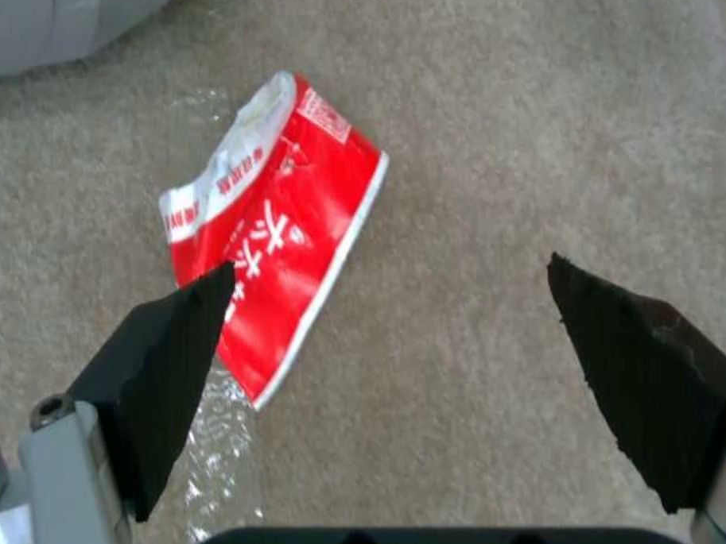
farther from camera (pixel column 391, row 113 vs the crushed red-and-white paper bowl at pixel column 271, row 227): pixel column 391, row 113
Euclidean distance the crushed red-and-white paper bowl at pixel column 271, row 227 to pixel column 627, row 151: 12.8 inches
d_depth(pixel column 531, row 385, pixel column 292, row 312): 1.7 inches
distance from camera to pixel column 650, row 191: 13.8 inches
